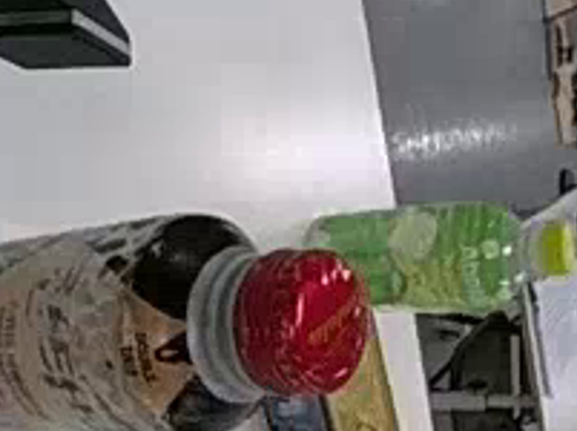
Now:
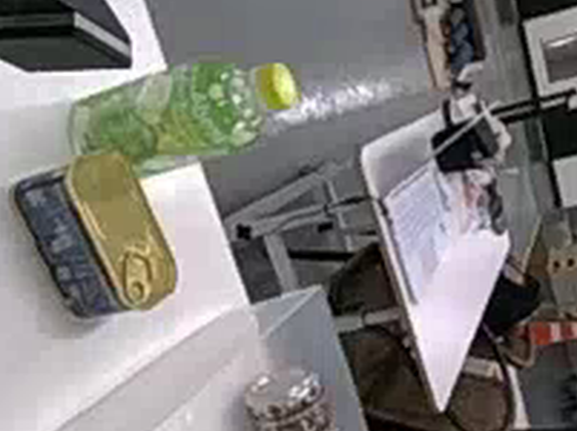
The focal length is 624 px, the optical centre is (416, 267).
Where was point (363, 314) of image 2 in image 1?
[486, 395]
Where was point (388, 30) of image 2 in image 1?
[520, 82]
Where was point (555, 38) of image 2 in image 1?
out of view
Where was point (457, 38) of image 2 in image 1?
out of view
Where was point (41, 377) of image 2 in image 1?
out of view
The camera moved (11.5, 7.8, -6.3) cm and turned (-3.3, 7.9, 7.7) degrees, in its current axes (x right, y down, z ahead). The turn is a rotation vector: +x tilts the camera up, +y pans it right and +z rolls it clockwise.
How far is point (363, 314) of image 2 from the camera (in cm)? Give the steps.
In image 1: (486, 395)
Lens distortion: small
Without the rotation = (486, 395) rotated by (3.3, -7.9, -7.7) degrees = (413, 353)
Disparity in x = 413 - 363 = 50 px
Pixels from centre = 413 - 416 = -3 px
Depth = (focal length × move right - pixels from centre × move ahead) / disparity = (624 × 11.5 - (-3) × (-6.3)) / 50 = (7176 - 18.9) / 50 = 7157.1 / 50 = 143.1 cm
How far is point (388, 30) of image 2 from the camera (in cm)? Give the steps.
In image 1: (520, 82)
Lens distortion: small
Without the rotation = (520, 82) rotated by (3.3, -7.9, -7.7) degrees = (406, 38)
Disparity in x = 406 - 388 = 18 px
Pixels from centre = 406 - 416 = -10 px
Depth = (focal length × move right - pixels from centre × move ahead) / disparity = (624 × 11.5 - (-10) × (-6.3)) / 18 = (7176 - 63) / 18 = 7113 / 18 = 395.2 cm
